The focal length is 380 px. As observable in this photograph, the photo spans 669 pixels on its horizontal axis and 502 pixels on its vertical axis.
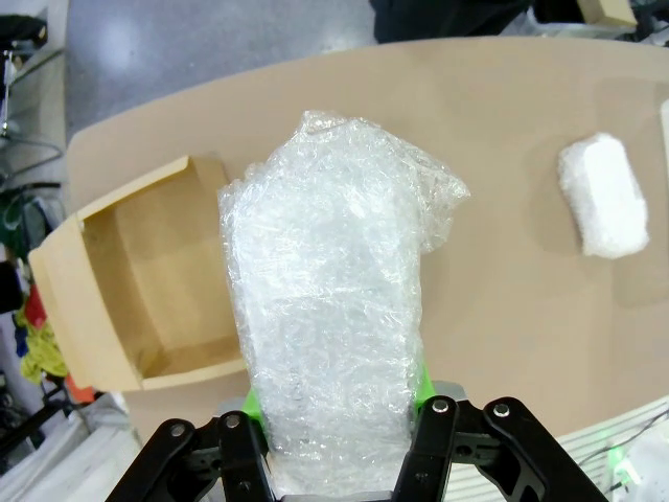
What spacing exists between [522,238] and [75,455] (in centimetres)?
191.6

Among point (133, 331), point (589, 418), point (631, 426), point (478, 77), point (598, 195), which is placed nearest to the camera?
point (598, 195)

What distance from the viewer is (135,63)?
1312 mm

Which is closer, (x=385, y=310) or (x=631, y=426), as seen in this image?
(x=385, y=310)

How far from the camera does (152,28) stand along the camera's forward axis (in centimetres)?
128.7

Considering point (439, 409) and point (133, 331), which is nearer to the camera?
point (439, 409)

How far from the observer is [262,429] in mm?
109

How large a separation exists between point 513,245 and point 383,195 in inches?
16.18

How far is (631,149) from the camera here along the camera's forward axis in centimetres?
40.9

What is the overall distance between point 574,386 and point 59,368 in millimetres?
1780

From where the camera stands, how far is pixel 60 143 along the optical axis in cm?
137.3

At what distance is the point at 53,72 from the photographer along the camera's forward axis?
133.0cm

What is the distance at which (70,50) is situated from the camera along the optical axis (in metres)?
1.32

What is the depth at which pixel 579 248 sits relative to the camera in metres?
0.44

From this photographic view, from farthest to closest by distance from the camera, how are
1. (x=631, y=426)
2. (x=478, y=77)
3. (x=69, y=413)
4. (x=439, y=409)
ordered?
(x=69, y=413)
(x=631, y=426)
(x=478, y=77)
(x=439, y=409)

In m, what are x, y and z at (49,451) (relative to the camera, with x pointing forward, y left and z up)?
(1.249, 1.366, -0.917)

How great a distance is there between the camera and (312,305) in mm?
100

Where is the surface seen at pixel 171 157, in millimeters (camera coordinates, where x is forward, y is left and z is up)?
(460, 221, 133)

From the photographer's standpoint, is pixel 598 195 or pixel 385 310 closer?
pixel 385 310

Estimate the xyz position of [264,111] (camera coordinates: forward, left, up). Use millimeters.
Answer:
(443, 91, 181)

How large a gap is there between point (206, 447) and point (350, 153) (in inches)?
3.58

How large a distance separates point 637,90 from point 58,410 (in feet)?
7.77

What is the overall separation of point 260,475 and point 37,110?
2111 millimetres
